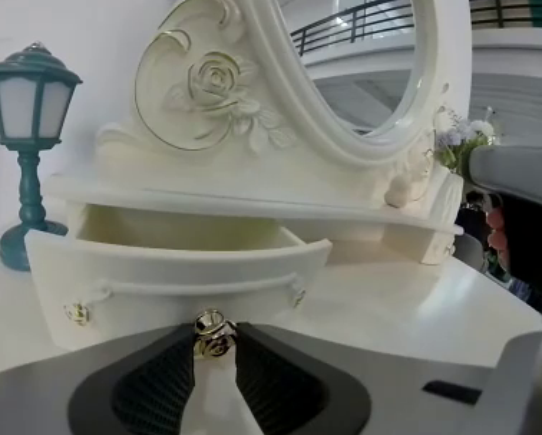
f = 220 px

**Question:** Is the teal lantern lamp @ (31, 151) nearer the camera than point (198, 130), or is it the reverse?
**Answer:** the teal lantern lamp @ (31, 151)

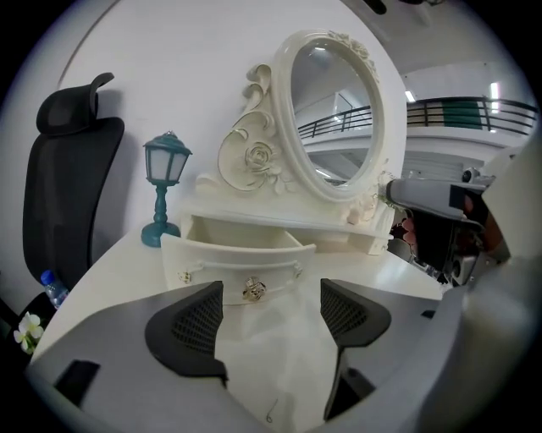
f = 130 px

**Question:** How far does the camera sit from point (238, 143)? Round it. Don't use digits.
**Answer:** twenty-four centimetres

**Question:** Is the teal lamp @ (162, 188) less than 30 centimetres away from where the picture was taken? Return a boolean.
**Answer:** true

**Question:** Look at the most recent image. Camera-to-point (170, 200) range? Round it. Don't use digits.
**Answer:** twenty-four centimetres

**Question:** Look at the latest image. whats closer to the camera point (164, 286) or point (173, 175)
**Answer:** point (164, 286)

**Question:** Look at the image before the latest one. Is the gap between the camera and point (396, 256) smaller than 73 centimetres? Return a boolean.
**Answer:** true

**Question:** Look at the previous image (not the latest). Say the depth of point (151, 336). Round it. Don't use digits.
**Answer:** eight centimetres

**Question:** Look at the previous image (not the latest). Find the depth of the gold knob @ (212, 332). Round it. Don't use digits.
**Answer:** ten centimetres

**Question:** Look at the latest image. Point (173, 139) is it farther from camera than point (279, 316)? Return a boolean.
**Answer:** true

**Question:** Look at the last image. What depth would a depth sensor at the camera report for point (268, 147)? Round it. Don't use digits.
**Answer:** twenty-six centimetres

